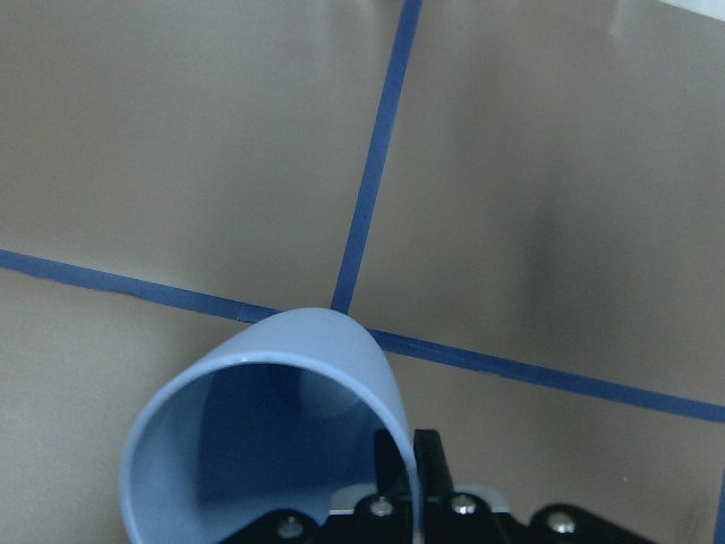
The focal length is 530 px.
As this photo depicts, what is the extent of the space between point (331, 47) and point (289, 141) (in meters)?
0.058

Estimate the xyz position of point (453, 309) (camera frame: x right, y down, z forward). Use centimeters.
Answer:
(4.8, 2.0, 28.6)

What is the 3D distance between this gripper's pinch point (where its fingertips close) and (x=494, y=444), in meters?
0.140

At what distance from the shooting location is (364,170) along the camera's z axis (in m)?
0.286

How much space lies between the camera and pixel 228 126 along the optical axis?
279mm

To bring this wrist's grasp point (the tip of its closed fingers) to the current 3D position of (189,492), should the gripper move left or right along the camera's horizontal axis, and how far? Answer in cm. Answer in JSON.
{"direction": "left", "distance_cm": 7.1}

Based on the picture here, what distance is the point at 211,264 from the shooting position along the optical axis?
0.272 metres

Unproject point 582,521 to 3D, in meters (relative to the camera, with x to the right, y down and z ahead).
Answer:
(0.043, 0.050, 0.105)

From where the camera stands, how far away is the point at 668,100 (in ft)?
1.024

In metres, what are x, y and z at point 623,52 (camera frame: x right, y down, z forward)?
(0.153, -0.131, 0.311)

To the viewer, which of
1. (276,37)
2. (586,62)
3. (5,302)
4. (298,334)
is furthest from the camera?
(586,62)

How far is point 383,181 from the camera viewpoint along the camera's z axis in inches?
11.30

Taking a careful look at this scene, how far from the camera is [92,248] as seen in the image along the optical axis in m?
0.265

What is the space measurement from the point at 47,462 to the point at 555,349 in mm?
268

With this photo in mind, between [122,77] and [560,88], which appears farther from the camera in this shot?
[560,88]

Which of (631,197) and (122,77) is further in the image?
(631,197)

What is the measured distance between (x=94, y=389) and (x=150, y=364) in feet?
0.094

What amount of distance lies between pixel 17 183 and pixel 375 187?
18.2 centimetres

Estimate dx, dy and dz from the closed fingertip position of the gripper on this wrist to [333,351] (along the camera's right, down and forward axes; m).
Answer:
(-0.022, -0.033, 0.003)

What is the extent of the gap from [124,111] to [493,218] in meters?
0.205

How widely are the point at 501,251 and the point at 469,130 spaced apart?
0.229 feet

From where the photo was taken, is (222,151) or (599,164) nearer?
(222,151)

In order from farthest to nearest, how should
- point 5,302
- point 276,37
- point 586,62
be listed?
1. point 586,62
2. point 276,37
3. point 5,302

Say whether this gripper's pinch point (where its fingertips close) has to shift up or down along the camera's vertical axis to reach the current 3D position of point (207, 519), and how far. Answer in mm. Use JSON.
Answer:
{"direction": "down", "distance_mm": 25}

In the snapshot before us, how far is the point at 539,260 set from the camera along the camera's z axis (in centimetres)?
29.5

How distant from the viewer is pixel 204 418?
0.197 metres

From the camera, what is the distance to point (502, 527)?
0.363 feet
